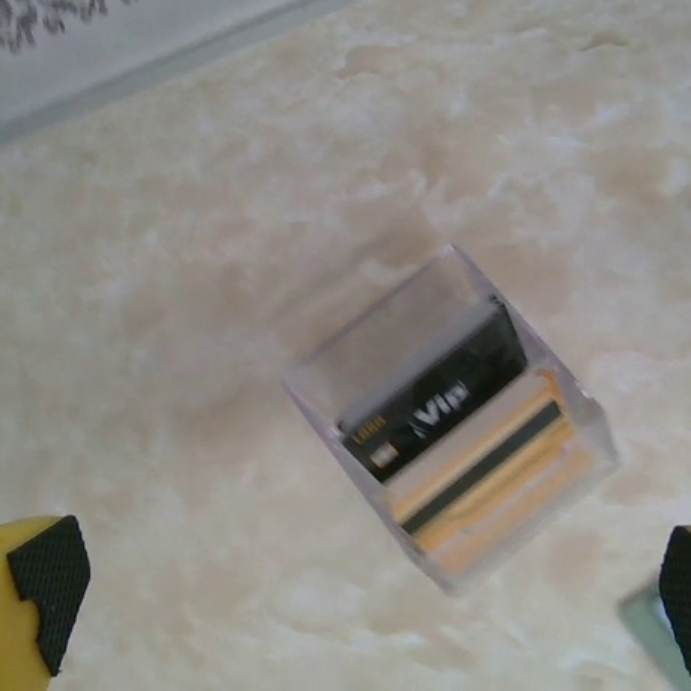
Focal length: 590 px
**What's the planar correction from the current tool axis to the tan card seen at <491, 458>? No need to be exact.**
Right: 0.05 m; down: 0.09 m.

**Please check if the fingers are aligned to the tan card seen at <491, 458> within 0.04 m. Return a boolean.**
False

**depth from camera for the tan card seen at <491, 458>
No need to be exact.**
0.25 m.

